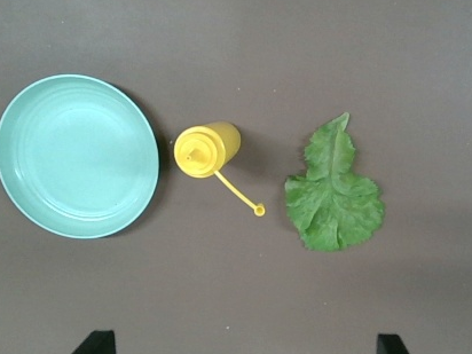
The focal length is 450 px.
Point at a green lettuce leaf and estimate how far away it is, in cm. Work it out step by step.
Pixel: (335, 203)
Edge pixels: (309, 143), (351, 245)
Size in the image = sqrt((351 - 309)**2 + (245 - 143)**2) = 110 px
True size ~ 14.1 cm
Distance = focal length * true size / size in the image = 450 * 14.1 / 110 = 57.7 cm
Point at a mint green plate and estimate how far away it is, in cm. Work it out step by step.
Pixel: (75, 144)
Edge pixels: (77, 75), (77, 237)
Size in the image = 237 - 75 = 162 px
True size ~ 19.8 cm
Distance = focal length * true size / size in the image = 450 * 19.8 / 162 = 55.0 cm
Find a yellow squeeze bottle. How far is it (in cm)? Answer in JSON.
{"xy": [204, 148], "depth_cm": 39.5}
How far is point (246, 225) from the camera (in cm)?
56.5
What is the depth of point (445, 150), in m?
0.539
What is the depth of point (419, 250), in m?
0.563
